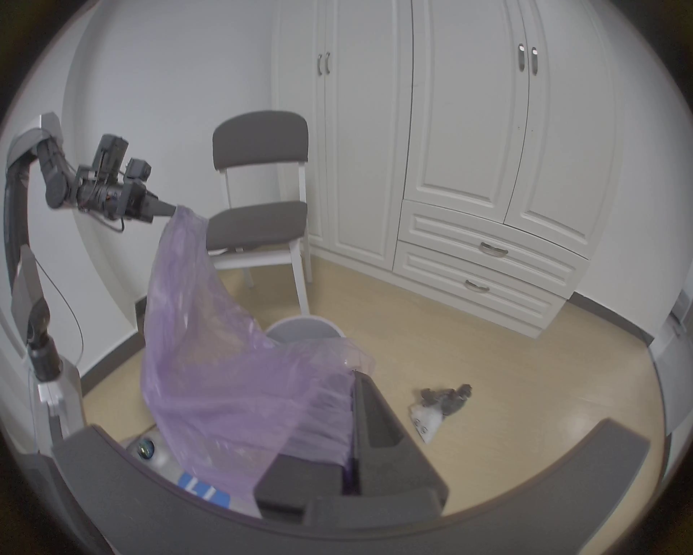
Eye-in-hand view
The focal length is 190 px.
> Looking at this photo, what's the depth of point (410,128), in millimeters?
552
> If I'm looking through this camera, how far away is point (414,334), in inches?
28.4
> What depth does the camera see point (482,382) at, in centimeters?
52.4
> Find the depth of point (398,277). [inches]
37.3
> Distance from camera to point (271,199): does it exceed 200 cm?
No.
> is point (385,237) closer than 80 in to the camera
Yes.
